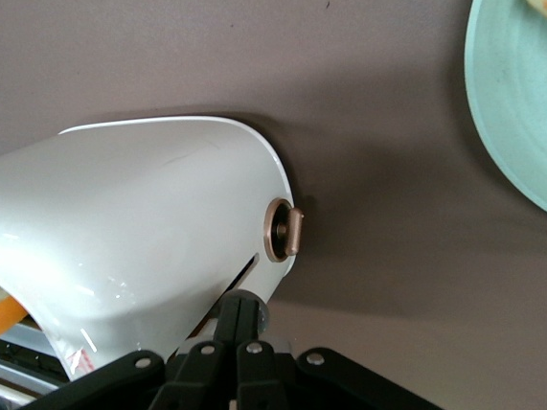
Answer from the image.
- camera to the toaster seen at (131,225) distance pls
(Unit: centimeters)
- 14.6 centimeters or so.
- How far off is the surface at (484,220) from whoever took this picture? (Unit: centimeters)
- Estimated at 22.0 centimeters.
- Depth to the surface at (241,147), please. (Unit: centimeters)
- The depth is 22.0 centimeters.
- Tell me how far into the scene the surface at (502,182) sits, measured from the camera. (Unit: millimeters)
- Somewhere near 206 millimeters.
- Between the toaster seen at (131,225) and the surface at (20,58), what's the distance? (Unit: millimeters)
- My estimate is 262 millimeters.
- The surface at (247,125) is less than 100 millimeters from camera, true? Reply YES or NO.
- NO
